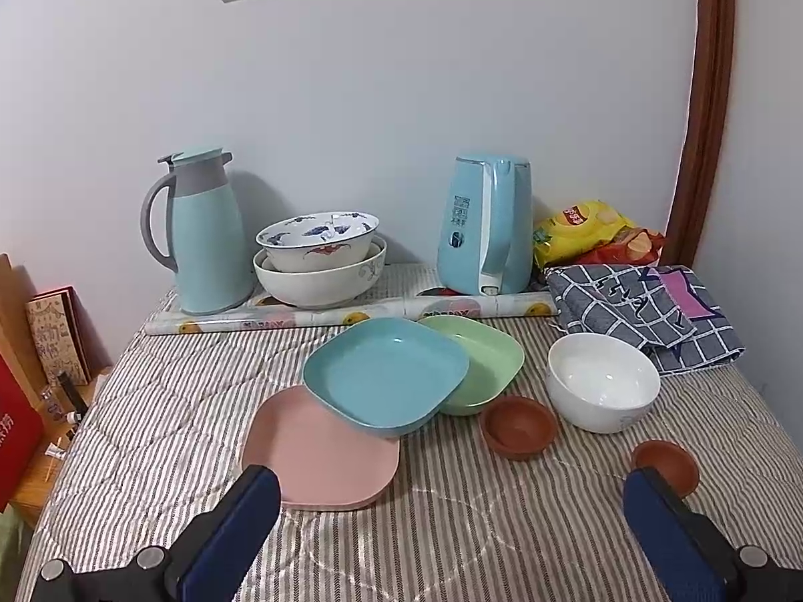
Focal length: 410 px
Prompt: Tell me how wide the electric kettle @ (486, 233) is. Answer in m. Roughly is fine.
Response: Looks like 0.13 metres.

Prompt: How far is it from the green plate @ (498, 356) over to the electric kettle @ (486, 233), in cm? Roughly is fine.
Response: roughly 17 centimetres

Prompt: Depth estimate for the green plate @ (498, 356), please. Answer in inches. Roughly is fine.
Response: It's roughly 19 inches from the lens.

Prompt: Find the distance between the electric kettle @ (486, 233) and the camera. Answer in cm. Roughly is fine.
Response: I'd say 53 centimetres.

